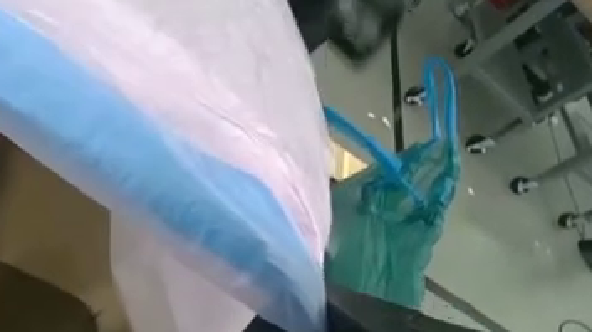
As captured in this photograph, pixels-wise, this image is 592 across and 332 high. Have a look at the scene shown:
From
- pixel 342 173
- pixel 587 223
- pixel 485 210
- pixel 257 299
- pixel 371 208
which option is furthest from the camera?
pixel 587 223

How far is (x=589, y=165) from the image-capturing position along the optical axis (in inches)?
139.45

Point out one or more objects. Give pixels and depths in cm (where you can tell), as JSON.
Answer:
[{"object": "bag", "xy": [389, 230], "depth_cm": 64.4}, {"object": "film", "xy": [131, 104]}]

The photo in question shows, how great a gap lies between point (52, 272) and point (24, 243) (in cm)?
4.0

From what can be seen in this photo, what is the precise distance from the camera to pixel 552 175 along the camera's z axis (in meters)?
3.560

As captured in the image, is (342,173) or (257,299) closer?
(257,299)

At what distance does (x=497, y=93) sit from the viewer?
10.750 ft

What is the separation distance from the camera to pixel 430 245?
648 mm

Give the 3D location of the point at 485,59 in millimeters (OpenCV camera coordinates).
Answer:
(1045, -586, 3175)

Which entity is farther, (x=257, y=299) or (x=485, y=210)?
(x=485, y=210)

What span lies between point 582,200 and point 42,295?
4300 mm

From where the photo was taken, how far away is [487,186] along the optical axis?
338.6 centimetres

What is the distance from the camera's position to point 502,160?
12.286 feet

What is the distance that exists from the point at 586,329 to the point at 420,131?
151.5cm

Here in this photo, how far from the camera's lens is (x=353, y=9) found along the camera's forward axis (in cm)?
34.9

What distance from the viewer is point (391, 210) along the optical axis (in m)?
0.644

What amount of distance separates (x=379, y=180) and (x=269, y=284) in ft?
1.879

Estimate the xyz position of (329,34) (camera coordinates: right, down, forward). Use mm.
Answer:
(21, -85, 363)
